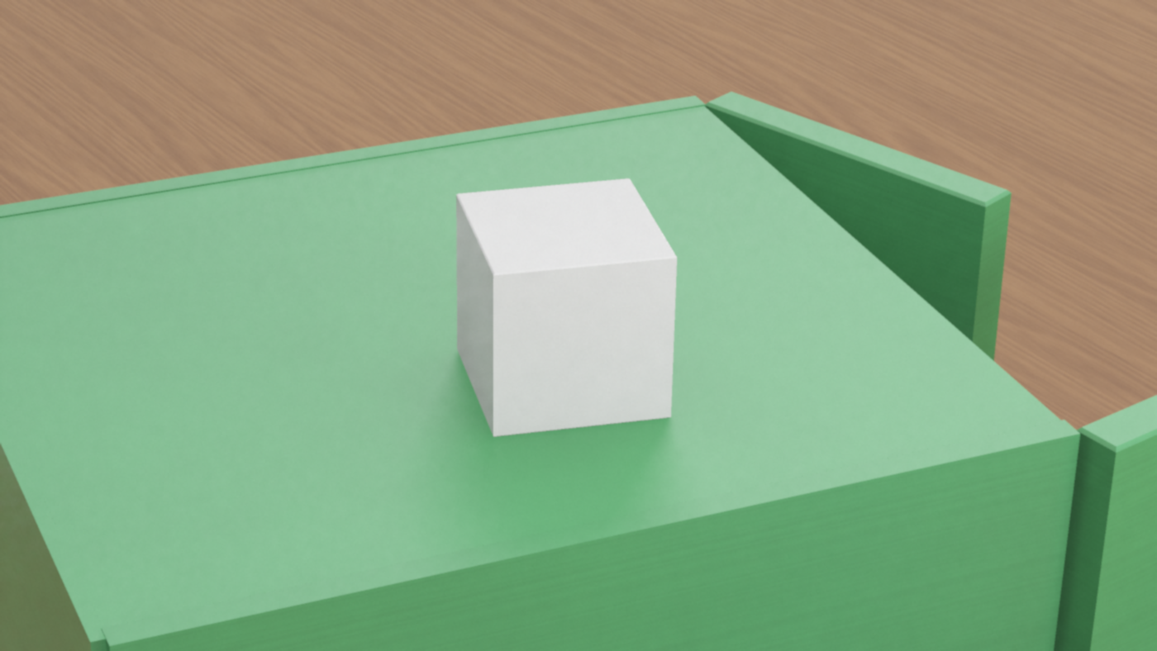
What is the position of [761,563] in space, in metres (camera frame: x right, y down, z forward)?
(0.046, 0.059, 0.667)

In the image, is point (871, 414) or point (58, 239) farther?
point (58, 239)

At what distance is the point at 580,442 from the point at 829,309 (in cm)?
10.2

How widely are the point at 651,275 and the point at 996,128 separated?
2475 mm

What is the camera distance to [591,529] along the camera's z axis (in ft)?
2.12

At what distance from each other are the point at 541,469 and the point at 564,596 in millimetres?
39

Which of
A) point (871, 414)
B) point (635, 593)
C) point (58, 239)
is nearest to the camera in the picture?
point (635, 593)

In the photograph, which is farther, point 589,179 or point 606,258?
point 589,179

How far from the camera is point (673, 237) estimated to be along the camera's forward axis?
78.8cm

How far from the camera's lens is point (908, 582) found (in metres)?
0.69

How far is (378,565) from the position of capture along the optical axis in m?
0.63

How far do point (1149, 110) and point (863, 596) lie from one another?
2555 millimetres

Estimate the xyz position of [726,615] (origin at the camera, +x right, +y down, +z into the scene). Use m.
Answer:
(0.037, 0.073, 0.671)

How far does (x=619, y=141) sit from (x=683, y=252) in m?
0.08

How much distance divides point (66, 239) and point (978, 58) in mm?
2598

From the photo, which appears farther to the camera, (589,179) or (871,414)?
(589,179)

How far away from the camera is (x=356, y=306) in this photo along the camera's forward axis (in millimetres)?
747

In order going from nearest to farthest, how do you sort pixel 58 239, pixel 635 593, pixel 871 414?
pixel 635 593
pixel 871 414
pixel 58 239

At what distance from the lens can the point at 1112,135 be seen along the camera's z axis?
308.4 centimetres

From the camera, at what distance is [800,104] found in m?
3.15

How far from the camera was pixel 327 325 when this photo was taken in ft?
2.42

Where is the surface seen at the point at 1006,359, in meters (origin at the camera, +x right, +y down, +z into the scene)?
(0.418, 0.034, 2.609)

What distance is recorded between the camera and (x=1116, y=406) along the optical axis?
8.305ft
